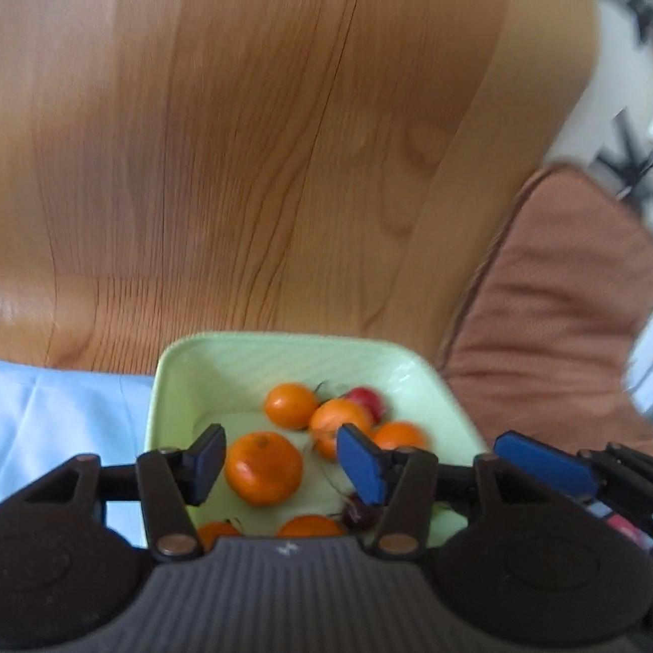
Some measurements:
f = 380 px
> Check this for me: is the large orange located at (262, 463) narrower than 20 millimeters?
No.
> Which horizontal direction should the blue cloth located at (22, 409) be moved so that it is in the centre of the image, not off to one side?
Right.
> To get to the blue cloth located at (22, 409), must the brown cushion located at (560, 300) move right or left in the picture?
Left.
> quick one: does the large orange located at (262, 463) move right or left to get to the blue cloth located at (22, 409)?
Left.
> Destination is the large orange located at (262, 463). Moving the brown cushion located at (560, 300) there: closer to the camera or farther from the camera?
Closer.
